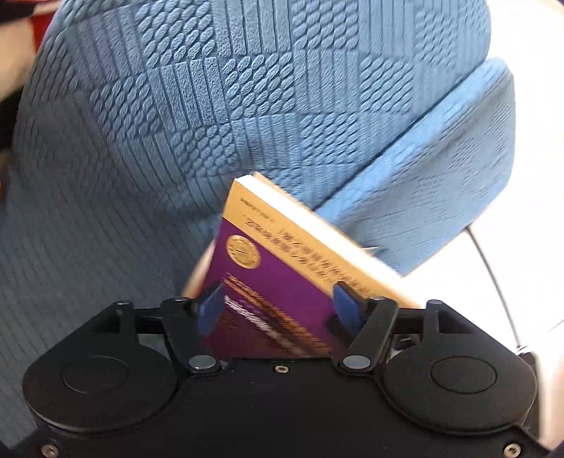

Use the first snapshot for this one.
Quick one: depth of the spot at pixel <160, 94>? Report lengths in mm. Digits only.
203
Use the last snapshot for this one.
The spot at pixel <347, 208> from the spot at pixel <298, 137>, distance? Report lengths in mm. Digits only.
113
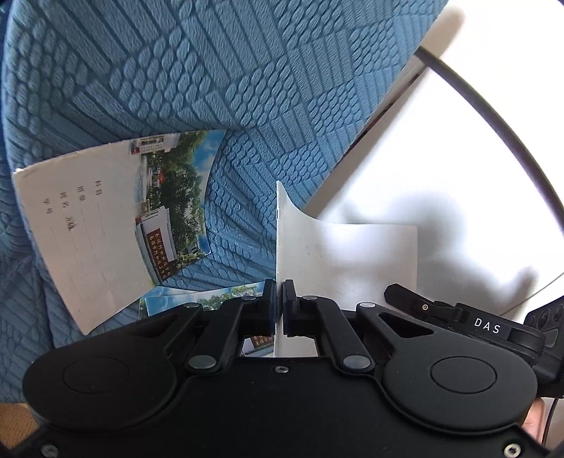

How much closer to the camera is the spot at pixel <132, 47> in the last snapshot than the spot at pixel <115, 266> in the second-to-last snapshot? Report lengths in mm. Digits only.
126
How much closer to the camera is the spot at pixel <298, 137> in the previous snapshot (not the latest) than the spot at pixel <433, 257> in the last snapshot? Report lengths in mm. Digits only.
72
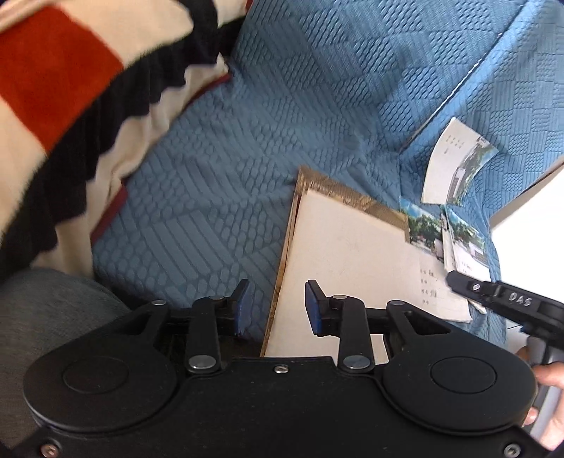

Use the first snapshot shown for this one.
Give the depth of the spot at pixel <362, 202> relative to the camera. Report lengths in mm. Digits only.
333
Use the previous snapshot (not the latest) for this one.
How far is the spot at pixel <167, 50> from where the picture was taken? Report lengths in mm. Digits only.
126
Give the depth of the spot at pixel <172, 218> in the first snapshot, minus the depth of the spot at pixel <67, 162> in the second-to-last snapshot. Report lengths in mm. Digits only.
177
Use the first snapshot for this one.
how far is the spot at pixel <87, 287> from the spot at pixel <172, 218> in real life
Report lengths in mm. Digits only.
140
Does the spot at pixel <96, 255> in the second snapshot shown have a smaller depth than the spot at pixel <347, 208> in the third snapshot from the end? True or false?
True
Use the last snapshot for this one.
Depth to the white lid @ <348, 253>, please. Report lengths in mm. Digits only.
295
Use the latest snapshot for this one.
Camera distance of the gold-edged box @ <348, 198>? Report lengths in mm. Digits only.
346
